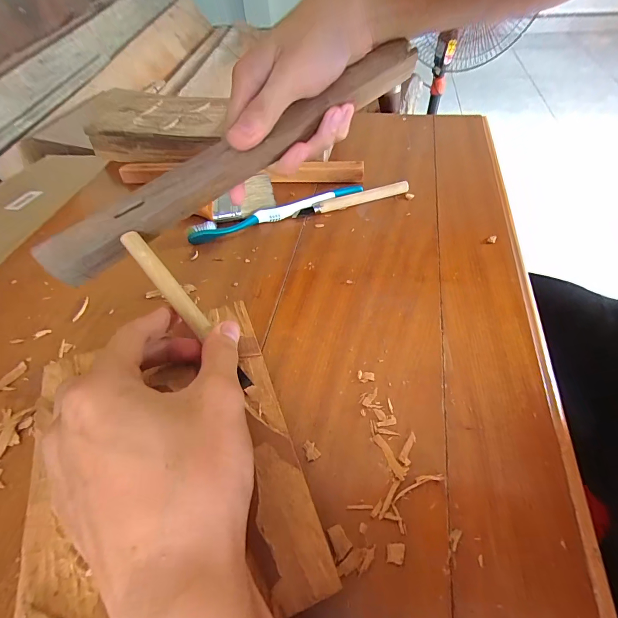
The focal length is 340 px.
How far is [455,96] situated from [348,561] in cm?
273.7

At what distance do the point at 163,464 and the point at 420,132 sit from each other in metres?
0.49

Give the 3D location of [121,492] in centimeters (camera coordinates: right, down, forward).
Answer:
(-6.4, 6.2, 11.7)

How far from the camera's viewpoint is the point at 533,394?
23.0 cm

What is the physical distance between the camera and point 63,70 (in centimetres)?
100.2

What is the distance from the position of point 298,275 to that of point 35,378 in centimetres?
22.0

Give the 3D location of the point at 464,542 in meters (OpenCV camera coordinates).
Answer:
(0.082, 0.123, 0.181)

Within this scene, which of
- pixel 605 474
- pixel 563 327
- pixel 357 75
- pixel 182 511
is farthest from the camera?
pixel 563 327

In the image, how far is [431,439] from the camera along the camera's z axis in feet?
0.70

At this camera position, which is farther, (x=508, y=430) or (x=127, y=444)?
(x=508, y=430)

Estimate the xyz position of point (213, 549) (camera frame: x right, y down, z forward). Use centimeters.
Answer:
(-3.1, 7.7, 11.0)

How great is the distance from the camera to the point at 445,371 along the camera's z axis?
0.24 meters

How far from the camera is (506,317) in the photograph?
26.8 centimetres

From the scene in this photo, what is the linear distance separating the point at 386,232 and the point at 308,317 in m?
0.13

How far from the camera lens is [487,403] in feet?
0.74

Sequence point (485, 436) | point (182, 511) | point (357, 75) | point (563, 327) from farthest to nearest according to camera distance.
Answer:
point (563, 327) → point (357, 75) → point (485, 436) → point (182, 511)

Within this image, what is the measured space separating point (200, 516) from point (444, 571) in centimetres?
13.6

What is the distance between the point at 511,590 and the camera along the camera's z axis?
6.64 inches

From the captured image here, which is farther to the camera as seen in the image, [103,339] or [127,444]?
[103,339]

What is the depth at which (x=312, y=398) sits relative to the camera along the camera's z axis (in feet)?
0.77

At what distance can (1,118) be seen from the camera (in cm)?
80.3

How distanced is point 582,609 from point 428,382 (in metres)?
0.13

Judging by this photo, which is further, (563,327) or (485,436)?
(563,327)
